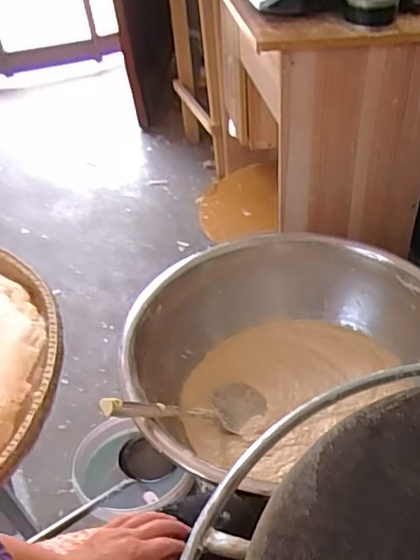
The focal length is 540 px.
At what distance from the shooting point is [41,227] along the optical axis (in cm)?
214.3

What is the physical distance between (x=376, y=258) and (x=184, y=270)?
0.39 m

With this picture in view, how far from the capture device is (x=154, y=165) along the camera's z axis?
2.48m

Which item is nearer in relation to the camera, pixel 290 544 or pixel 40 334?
pixel 290 544

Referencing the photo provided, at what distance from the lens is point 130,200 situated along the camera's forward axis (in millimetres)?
2227

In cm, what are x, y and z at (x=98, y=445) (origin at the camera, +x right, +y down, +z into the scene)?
(-23.1, 34.9, 113.5)

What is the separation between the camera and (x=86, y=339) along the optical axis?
5.269ft

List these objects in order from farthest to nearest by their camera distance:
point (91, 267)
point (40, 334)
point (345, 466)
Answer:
point (91, 267) > point (40, 334) > point (345, 466)

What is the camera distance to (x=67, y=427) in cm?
135.5

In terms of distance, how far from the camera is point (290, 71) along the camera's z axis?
1.12 m

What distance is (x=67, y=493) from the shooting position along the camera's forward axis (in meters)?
1.21

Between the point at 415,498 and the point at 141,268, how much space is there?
1433 millimetres

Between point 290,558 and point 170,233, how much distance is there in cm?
157.1

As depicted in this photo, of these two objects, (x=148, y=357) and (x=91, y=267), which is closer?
(x=148, y=357)

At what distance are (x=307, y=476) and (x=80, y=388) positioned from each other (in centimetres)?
103.5

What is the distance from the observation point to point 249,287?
1193mm

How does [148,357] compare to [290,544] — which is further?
[148,357]

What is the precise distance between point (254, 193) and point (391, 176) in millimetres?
512

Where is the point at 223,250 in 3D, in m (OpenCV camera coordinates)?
(0.032, -0.053, 1.158)

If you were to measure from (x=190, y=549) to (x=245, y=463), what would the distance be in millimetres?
117

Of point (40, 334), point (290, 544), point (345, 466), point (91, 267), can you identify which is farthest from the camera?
point (91, 267)

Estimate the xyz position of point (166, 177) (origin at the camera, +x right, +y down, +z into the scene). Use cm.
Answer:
(-15.7, -38.2, 232.6)

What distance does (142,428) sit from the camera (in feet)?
2.65
